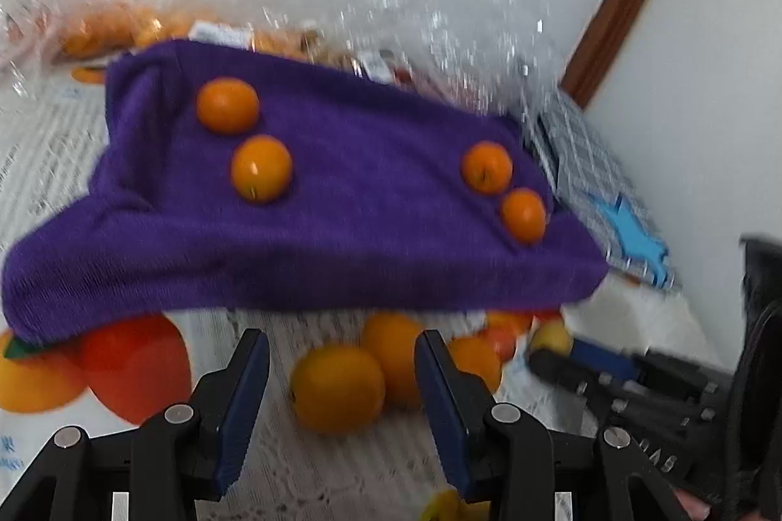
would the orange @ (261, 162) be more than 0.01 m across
yes
